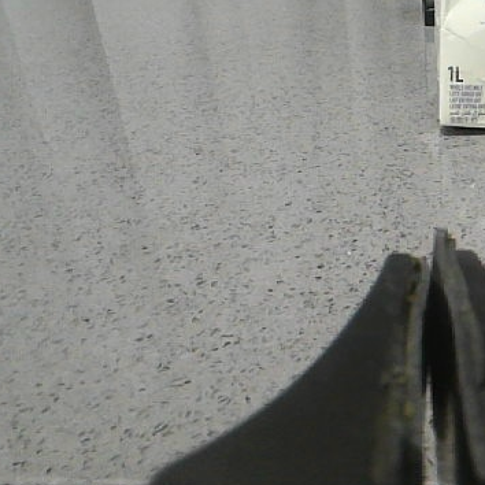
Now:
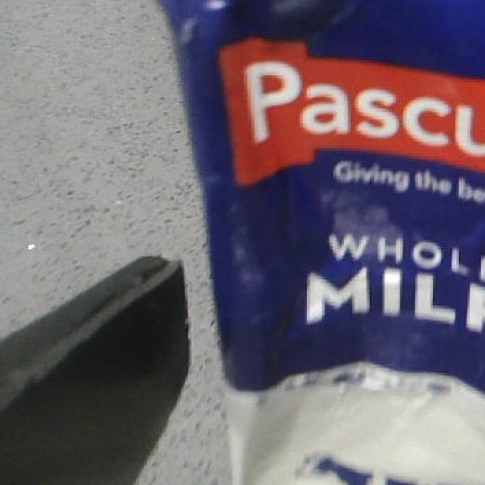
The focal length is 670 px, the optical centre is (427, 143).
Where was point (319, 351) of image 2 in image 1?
out of view
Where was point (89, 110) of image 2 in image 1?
[296, 31]
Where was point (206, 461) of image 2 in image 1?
[402, 108]
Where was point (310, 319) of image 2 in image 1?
out of view
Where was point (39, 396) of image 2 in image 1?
on the gripper
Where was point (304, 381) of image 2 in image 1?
out of view
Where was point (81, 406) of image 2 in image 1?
on the gripper
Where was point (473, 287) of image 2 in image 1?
out of view
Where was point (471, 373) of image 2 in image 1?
out of view
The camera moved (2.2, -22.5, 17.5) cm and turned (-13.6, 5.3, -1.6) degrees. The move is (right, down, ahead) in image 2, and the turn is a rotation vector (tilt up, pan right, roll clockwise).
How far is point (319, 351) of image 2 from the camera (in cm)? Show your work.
Same point in image 1: out of view, so can't triangulate
Depth ≈ 11.8 cm
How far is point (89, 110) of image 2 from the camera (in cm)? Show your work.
Same point in image 1: (296, 31)
Lens distortion: small
With the camera's turn undone = (296, 31) rotated by (13.6, -5.3, 1.6) degrees = (224, -153)
Disparity in y = -153 - 110 = -263 px
Pixels from centre = -153 - 143 = -296 px
Depth = (focal length * move down - pixels from centre * move ahead) / disparity = (670 * (-22.5) - (-296) * 17.5) / (-263) = (-15075 - (-5180)) / (-263) = -9895 / (-263) = 37.6 cm
